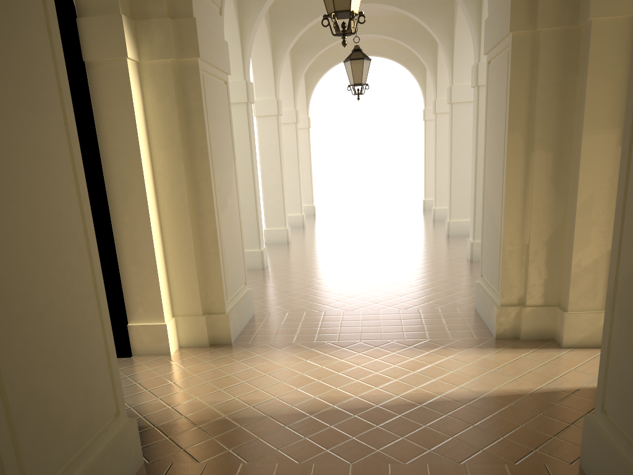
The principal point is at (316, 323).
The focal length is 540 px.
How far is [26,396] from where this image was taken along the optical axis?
124 inches

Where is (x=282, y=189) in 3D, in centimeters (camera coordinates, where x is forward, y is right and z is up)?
(1568, -98, 389)

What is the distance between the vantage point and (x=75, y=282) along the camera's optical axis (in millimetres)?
3673

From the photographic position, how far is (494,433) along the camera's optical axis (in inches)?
185

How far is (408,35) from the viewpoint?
693 inches

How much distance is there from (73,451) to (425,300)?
6539mm

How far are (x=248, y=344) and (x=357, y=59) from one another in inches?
213

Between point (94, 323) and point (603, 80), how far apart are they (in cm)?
559

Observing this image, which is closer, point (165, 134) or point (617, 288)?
point (617, 288)

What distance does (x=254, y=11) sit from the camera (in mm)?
10923

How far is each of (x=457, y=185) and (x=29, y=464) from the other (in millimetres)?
14053

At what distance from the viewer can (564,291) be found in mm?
6573

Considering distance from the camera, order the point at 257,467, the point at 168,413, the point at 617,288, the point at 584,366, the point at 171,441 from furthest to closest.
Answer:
the point at 584,366 → the point at 168,413 → the point at 171,441 → the point at 257,467 → the point at 617,288

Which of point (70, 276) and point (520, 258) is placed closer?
point (70, 276)

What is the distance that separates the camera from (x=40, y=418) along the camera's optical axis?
3.26 metres

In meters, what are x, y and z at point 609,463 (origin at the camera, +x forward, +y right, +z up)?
(3.63, 1.96, -0.93)

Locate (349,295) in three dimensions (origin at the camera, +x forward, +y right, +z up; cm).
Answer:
(959, 59, 49)

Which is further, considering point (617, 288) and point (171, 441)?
point (171, 441)

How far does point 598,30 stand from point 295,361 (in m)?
4.82

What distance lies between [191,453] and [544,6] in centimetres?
584

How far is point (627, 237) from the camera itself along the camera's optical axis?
3396mm

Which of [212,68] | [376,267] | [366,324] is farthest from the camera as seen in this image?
[376,267]

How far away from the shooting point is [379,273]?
11.3 m
